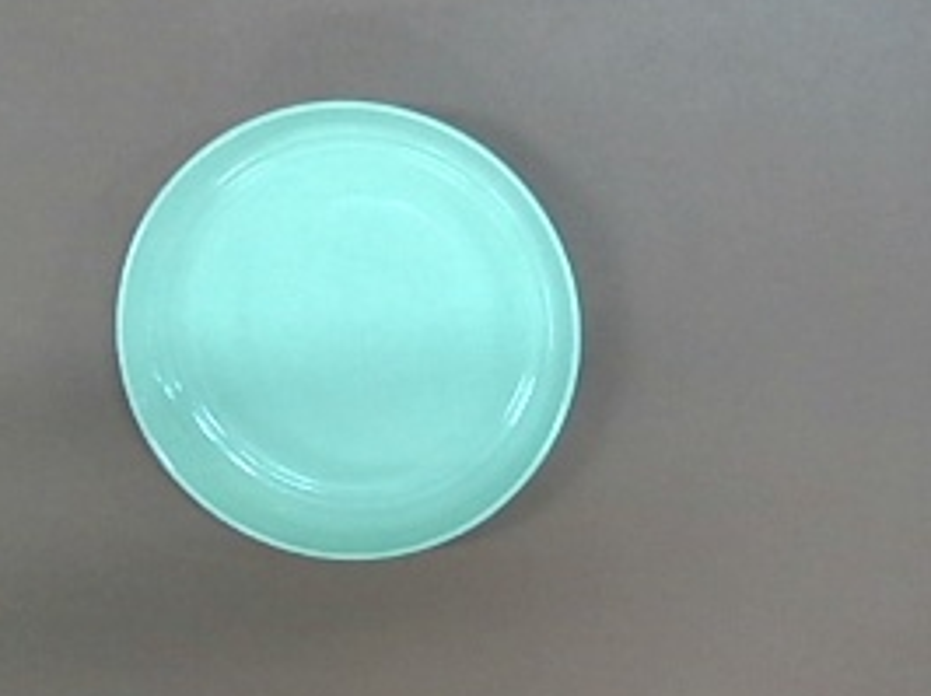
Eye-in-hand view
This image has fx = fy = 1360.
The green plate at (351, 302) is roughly 7.8 inches across.
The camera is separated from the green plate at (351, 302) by 23.6 inches.
